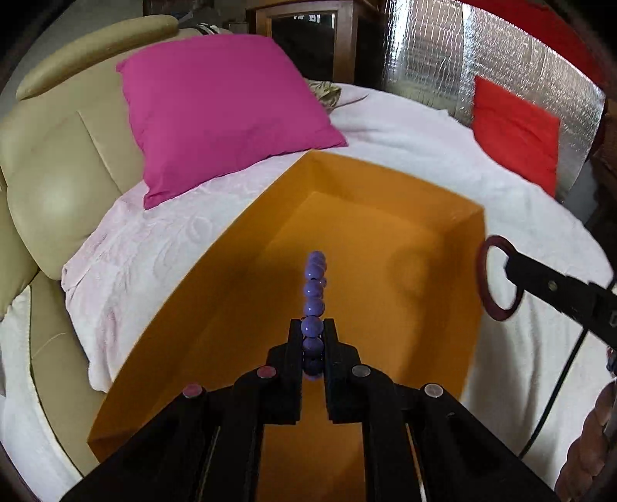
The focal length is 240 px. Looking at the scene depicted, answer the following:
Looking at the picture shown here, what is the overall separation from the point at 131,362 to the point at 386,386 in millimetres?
159

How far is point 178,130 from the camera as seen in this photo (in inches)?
10.50

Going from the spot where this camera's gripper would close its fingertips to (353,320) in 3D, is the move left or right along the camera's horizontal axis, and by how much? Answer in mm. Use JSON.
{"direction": "right", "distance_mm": 37}

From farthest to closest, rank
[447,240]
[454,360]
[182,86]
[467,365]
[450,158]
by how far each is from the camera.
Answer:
[450,158]
[182,86]
[447,240]
[454,360]
[467,365]

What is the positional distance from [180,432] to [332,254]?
0.200 meters

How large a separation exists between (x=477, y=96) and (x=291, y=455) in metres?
1.059

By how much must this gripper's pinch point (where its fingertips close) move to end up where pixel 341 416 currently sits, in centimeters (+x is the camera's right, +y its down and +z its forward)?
(1.1, 1.4, -6.5)

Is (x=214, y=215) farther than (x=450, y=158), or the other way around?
(x=450, y=158)

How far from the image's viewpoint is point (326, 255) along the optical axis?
22.9 centimetres

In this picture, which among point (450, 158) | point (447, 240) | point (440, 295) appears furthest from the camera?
point (450, 158)

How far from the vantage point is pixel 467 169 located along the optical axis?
0.405m

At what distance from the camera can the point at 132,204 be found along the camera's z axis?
0.302 meters

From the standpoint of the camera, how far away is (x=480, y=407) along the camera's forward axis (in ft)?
0.435

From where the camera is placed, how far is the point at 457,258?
21.7cm

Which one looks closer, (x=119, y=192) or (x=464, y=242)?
(x=464, y=242)

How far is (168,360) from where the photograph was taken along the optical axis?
0.511ft

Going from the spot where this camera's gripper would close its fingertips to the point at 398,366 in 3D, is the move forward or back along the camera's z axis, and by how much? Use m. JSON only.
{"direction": "forward", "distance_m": 0.032}

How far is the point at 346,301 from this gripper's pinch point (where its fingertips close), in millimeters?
75

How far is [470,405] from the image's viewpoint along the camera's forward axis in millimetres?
136

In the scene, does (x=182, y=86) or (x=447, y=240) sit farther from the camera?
(x=182, y=86)

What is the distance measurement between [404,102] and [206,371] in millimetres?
700

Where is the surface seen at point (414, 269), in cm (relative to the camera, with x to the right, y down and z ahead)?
(10.3, 0.4, 21.3)

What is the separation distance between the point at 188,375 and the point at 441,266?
25.7cm

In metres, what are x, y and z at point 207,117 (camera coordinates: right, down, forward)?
(-0.150, -0.221, 0.281)

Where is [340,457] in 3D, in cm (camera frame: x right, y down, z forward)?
(2.3, 13.6, 12.6)

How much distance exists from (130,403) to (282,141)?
40.6 cm

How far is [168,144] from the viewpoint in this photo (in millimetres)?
268
